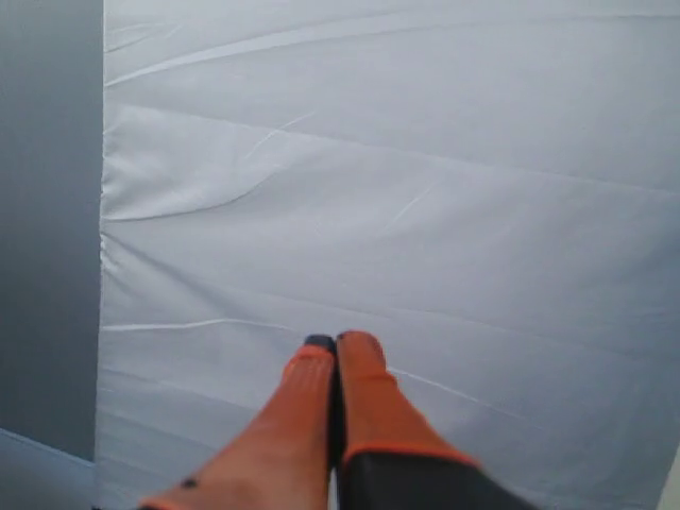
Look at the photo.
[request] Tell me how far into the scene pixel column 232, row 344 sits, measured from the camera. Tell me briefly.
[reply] That's 76.1 centimeters.
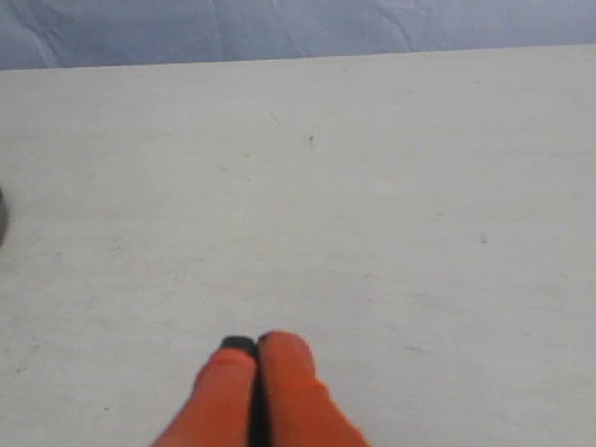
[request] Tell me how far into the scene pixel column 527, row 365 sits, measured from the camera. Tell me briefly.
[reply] That's 31.8 centimeters.
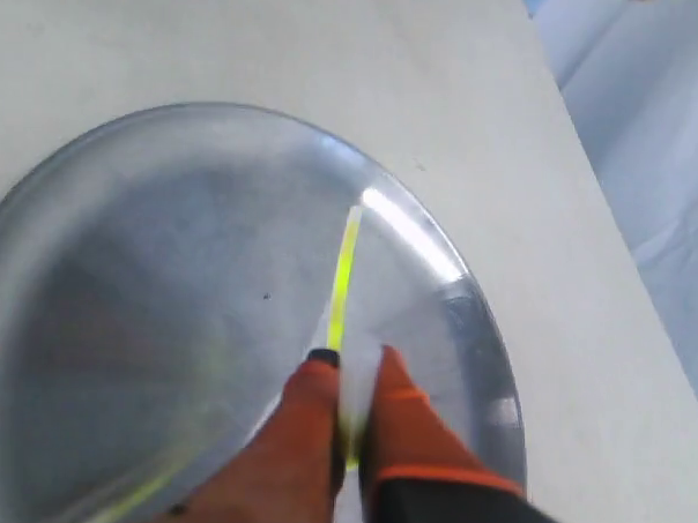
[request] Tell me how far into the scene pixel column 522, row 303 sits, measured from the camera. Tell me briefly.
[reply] That's 36.4 centimeters.
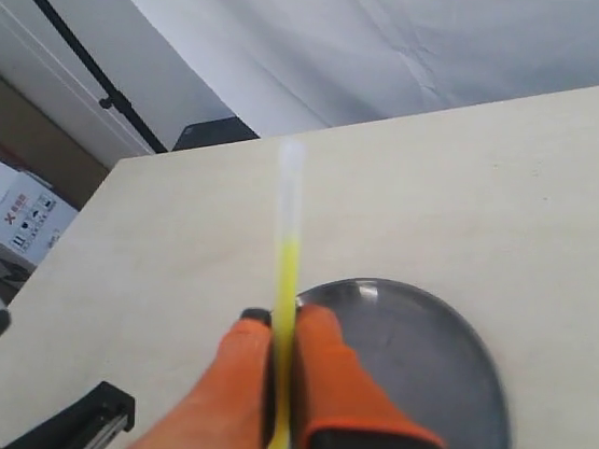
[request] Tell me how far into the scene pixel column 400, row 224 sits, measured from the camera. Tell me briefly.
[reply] That's 50.2 centimeters.
